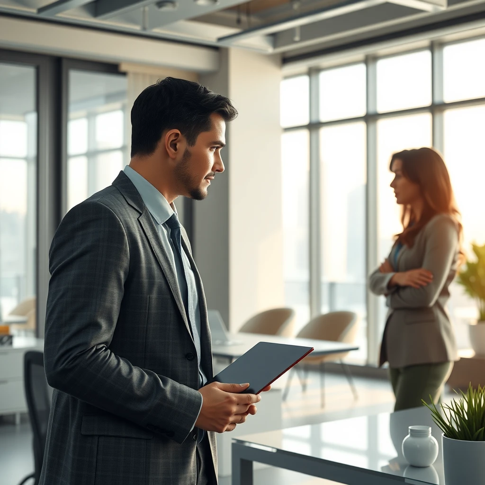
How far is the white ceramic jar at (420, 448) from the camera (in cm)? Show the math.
Edges: (419, 425), (419, 467)
Physical span ≈ 11.1 cm
Span in the image = 467 − 425 = 42 px
Focal length ≈ 720 px
Depth = focal length × physical span / span in the image = 720 × 11.1 / 42 = 190.3 cm
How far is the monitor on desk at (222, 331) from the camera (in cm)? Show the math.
Edges: (216, 310), (216, 344)
Physical span ≈ 25.5 cm
Span in the image = 344 − 310 = 34 px
Depth = focal length × physical span / span in the image = 720 × 25.5 / 34 = 540.0 cm
